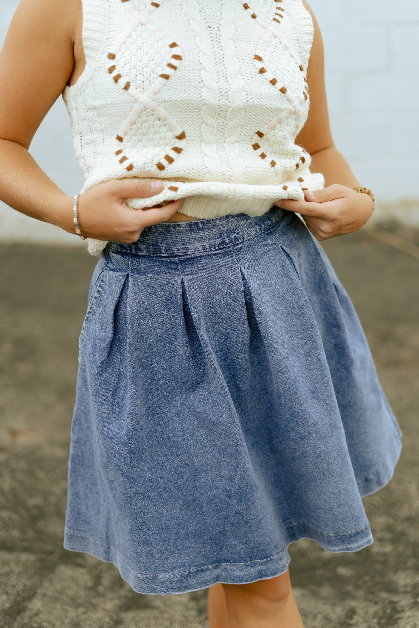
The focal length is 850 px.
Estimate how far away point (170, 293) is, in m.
1.056
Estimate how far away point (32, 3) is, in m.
1.002
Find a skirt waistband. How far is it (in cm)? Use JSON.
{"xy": [198, 235], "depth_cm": 106.4}
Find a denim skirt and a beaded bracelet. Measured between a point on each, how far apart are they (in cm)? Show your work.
Denim skirt: at (222, 406), depth ~ 105.5 cm
Beaded bracelet: at (76, 217), depth ~ 102.9 cm
Difference in the image plane ~ 29.2 cm
Depth difference = 105.5 - 102.9 = 2.6 cm
Straight-line distance = sqrt(difference in the image plane**2 + depth difference**2) = sqrt(29.2**2 + 2.6**2) = 29.3 cm
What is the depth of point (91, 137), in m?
1.042
